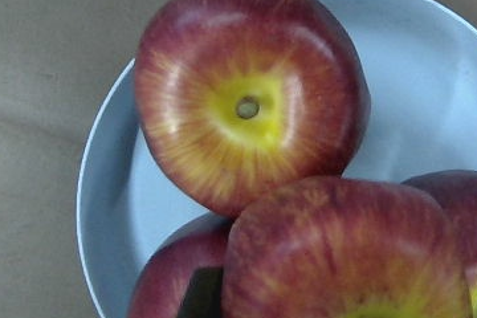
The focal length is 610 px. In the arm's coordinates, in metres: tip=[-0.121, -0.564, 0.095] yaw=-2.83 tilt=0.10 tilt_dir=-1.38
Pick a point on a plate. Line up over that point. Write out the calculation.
Plate: at (453, 106)
Where the gripper would land: (354, 299)
Error right in the image ≈ 0.046 m
Error up in the image ≈ 0.045 m
Image right, in the arm's axes = (cos(yaw), sin(yaw)) = (cos(-2.83), sin(-2.83)) = (-0.952, -0.307)
Image up, in the arm's axes = (-sin(yaw), cos(yaw)) = (0.307, -0.952)
Move = error right · image right + error up · image up = 0.046 · (-0.952, -0.307) + 0.045 · (0.307, -0.952) = (-0.030, -0.057) m
Goal = tip + move = (-0.121, -0.564) + (-0.030, -0.057) = (-0.151, -0.621) m
Distance to move = √((-0.030)² + (-0.057)²) = 0.064 m
Lined up already (within 0.02 m)? 0.064 ≥ 0.02, so no
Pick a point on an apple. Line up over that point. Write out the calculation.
Apple: at (253, 93)
Where the gripper would land: (354, 299)
Error right in the image ≈ -0.027 m
Error up in the image ≈ 0.054 m
Image right, in the arm's axes = (cos(yaw), sin(yaw)) = (cos(-2.83), sin(-2.83)) = (-0.952, -0.307)
Image up, in the arm's axes = (-sin(yaw), cos(yaw)) = (0.307, -0.952)
Move = error right · image right + error up · image up = -0.027 · (-0.952, -0.307) + 0.054 · (0.307, -0.952) = (0.042, -0.043) m
Goal = tip + move = (-0.121, -0.564) + (0.042, -0.043) = (-0.079, -0.607) m
Distance to move = √(0.042² + (-0.043)²) = 0.060 m
Lined up already (within 0.02 m)? 0.060 ≥ 0.02, so no
